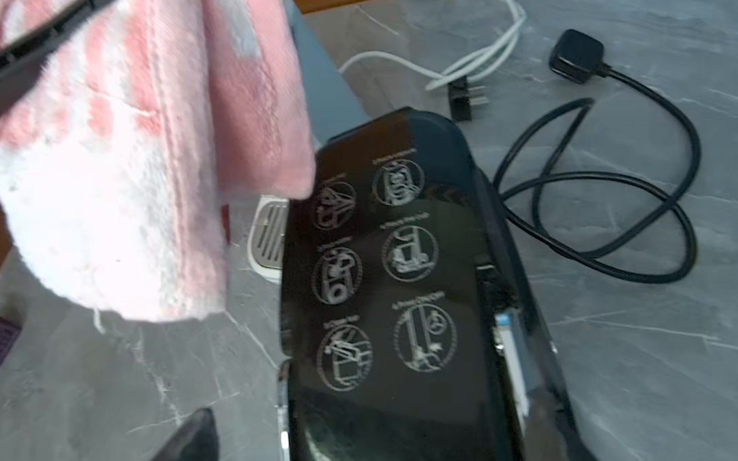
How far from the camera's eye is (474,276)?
0.577 feet

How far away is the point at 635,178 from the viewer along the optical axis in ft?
1.281

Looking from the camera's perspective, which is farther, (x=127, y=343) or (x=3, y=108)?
(x=127, y=343)

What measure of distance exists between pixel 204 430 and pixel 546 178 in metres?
0.390

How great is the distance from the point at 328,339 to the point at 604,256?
0.295m

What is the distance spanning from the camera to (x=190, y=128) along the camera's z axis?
5.43 inches

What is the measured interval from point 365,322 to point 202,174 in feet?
0.269

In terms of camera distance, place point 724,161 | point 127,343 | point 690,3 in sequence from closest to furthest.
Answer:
point 724,161 → point 690,3 → point 127,343

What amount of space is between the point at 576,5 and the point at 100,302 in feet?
1.779

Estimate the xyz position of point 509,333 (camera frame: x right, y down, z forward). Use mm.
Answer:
(49, 32, 164)

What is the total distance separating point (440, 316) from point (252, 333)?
1.179ft

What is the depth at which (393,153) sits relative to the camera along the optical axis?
21.5 cm

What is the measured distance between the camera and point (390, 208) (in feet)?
0.659

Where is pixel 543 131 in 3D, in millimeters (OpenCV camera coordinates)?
(177, -95, 454)

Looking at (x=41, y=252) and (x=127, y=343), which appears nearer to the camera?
(x=41, y=252)

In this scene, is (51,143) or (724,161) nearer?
(51,143)

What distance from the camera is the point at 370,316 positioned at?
0.604 ft

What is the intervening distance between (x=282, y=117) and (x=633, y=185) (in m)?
0.352

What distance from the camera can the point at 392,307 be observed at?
0.182m

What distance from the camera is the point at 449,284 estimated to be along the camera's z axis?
0.581 feet

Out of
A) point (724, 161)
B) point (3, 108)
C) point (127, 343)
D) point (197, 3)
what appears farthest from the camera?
point (127, 343)

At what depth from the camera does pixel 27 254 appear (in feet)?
0.539

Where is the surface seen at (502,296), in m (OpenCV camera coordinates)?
(0.049, 0.021, 0.171)
